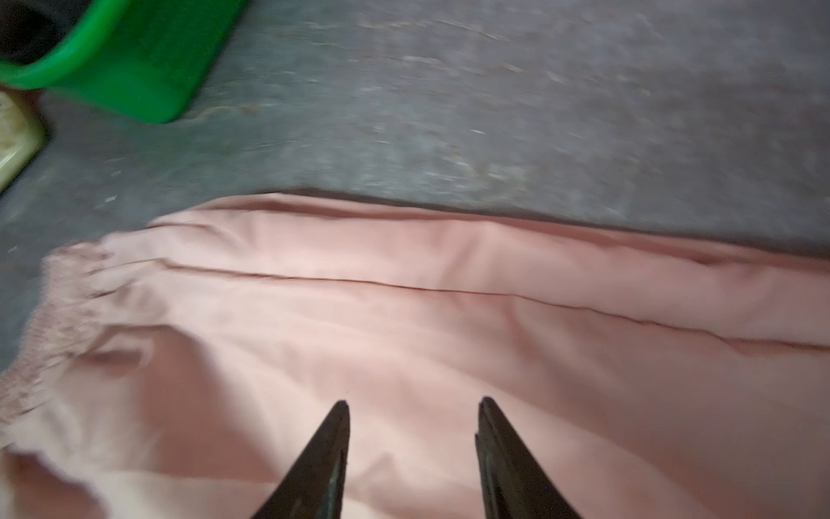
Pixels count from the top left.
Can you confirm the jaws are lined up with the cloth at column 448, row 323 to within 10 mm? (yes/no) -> No
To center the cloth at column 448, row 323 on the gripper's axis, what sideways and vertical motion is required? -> 24 mm right, 24 mm down
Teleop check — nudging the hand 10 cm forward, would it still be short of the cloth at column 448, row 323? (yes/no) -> No
